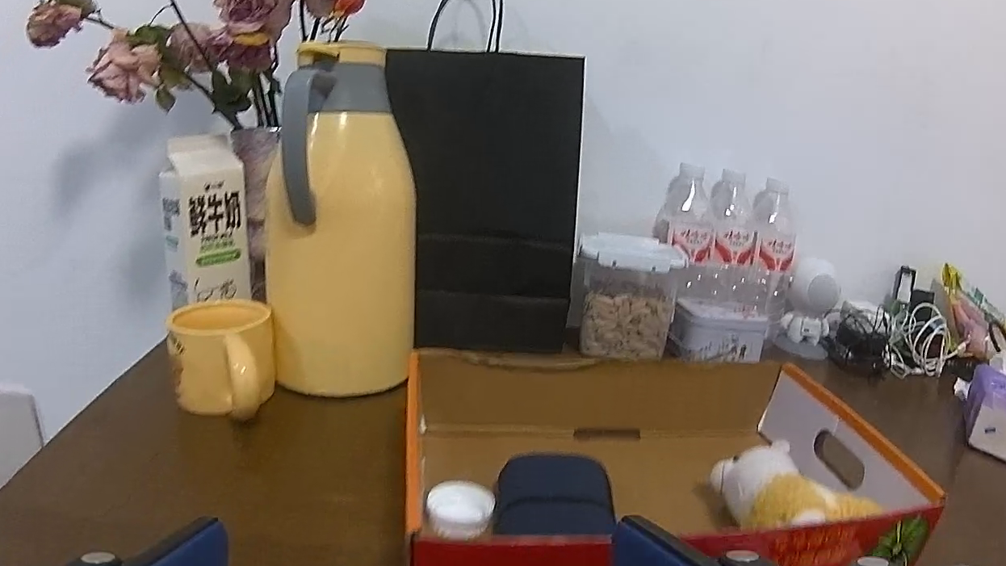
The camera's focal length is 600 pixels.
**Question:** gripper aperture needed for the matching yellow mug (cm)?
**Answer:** Around 8.9 centimeters, I'd say.

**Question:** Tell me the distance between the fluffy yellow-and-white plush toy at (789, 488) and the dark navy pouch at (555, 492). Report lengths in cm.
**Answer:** That's roughly 14.4 centimeters.

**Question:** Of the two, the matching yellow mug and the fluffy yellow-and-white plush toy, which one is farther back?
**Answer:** The matching yellow mug lies farther out.

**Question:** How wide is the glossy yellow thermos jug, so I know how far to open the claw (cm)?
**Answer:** About 13.2 centimeters across.

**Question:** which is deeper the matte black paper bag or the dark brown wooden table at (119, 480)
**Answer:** The matte black paper bag is deeper.

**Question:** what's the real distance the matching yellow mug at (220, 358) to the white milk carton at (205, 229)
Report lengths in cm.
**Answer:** That's roughly 17.0 centimeters.

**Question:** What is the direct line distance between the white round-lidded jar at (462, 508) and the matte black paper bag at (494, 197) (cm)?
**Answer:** About 36.4 centimeters.

